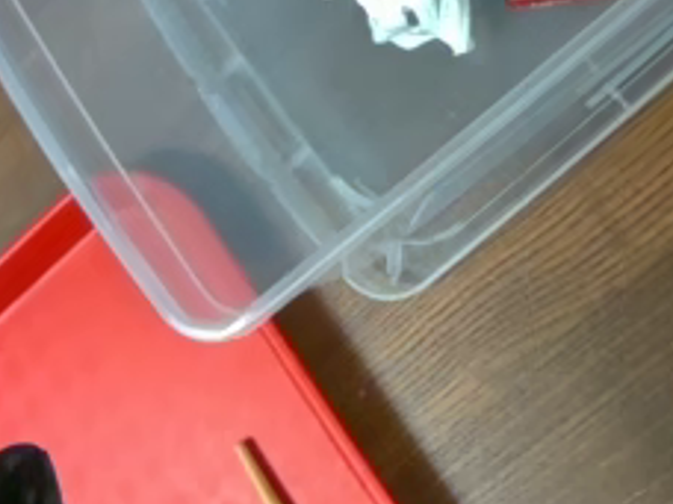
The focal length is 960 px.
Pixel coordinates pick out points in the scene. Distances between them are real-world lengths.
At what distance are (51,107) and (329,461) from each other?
0.17 m

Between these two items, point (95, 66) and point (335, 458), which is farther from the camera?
point (335, 458)

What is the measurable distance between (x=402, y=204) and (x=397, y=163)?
0.10 m

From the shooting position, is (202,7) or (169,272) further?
(202,7)

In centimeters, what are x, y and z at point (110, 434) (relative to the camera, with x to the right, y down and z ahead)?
(-8.8, 7.2, 42.1)

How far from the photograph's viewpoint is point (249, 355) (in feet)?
1.26

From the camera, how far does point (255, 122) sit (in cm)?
37.3

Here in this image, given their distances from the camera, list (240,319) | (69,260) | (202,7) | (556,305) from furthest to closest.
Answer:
1. (69,260)
2. (202,7)
3. (556,305)
4. (240,319)

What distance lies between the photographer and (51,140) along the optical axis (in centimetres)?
28.9

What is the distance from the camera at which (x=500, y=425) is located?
344 mm

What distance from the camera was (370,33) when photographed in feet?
1.15

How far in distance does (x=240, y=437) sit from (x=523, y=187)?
150 mm

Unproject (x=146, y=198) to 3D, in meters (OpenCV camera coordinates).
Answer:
(-0.053, -0.016, 0.289)

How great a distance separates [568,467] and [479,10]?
16.3 cm

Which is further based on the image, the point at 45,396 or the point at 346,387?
the point at 45,396

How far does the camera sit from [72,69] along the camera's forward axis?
30.4 centimetres

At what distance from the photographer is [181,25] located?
1.257ft

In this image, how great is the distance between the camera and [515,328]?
0.34 metres

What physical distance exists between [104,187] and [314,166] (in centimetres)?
9.8

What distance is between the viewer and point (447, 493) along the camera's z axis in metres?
0.36

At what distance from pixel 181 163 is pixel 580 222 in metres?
0.15

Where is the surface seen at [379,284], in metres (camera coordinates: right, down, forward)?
(0.017, 0.011, 0.356)

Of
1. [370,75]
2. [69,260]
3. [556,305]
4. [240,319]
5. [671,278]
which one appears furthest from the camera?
[69,260]
